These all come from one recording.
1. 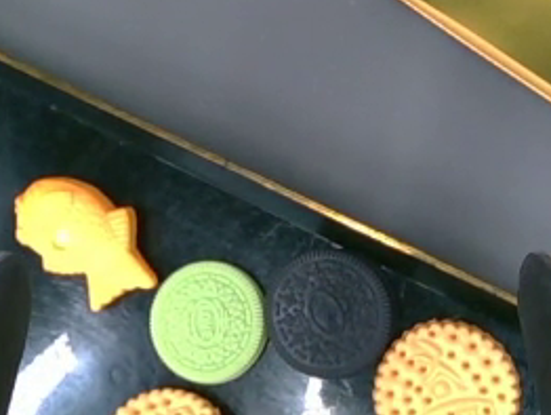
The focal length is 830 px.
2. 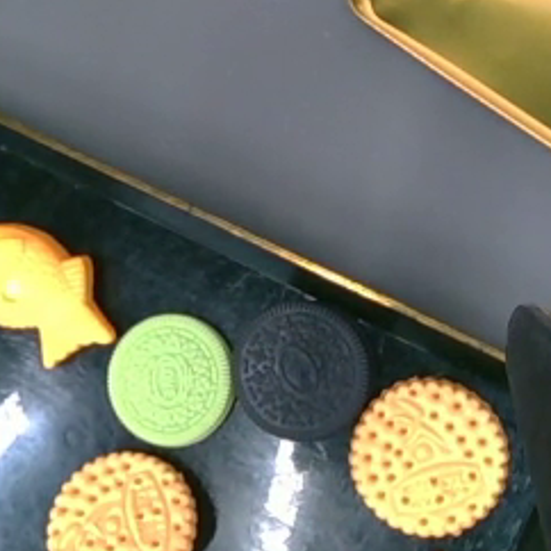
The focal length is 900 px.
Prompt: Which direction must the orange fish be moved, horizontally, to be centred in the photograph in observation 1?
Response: right

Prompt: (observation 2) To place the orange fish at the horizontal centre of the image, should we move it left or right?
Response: right

